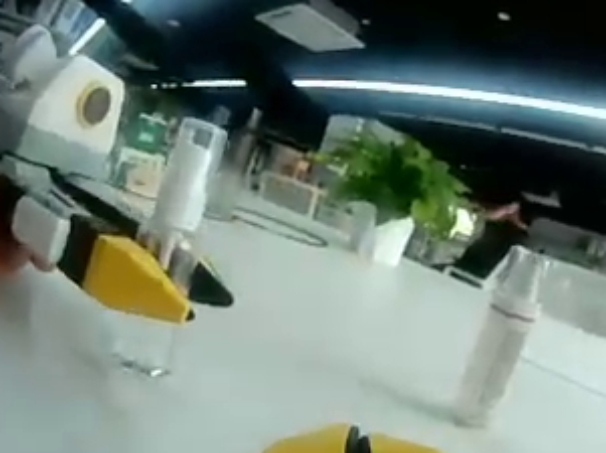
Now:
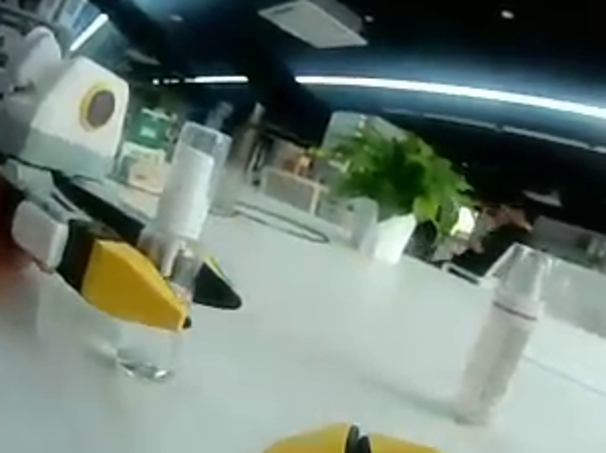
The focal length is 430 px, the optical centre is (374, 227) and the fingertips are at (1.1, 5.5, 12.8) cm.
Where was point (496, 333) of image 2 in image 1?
[493, 335]
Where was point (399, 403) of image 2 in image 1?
[399, 406]
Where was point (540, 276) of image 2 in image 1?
[537, 278]
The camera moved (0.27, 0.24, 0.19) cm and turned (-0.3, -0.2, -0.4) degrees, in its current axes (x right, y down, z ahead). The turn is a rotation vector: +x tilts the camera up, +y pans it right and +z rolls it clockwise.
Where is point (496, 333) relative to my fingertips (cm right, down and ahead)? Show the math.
Same point in image 1: (493, 335)
Lens distortion: small
Corrected for the turn = (493, 335) rotated by (0.3, 0.2, 0.4) degrees = (494, 334)
Disparity in x = 494 - 496 = -2 px, too small to triangulate
Estimated depth ≈ 26.2 cm
Right of the camera ≈ 7.8 cm
Down from the camera ≈ 6.8 cm
Offset = (right, down, depth) - fingertips = (7.8, 6.8, 26.2) - (1.1, 5.5, 12.8) = (6.7, 1.3, 13.4) cm
Between the fingers? no
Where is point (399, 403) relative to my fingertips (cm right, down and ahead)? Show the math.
Same point in image 1: (399, 406)
Lens distortion: small
Corrected for the turn = (399, 406) rotated by (0.3, 0.2, 0.4) degrees = (399, 404)
Disparity in y = 404 - 403 = 1 px, too small to triangulate
Estimated depth ≈ 26.4 cm
Right of the camera ≈ 1.7 cm
Down from the camera ≈ 11.5 cm
Offset = (right, down, depth) - fingertips = (1.7, 11.5, 26.4) - (1.1, 5.5, 12.8) = (0.6, 6.0, 13.6) cm
Between the fingers? no
